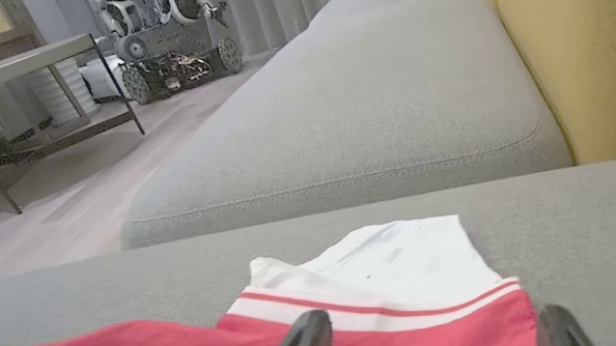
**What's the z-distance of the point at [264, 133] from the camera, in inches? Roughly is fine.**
28 inches

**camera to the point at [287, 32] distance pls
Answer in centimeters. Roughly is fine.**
385 centimeters

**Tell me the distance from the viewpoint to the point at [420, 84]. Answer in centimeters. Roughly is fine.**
71 centimeters

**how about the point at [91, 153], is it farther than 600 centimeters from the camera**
nope

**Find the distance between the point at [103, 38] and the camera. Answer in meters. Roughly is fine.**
3.98 meters

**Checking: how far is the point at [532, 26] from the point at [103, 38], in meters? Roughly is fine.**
3.69 meters

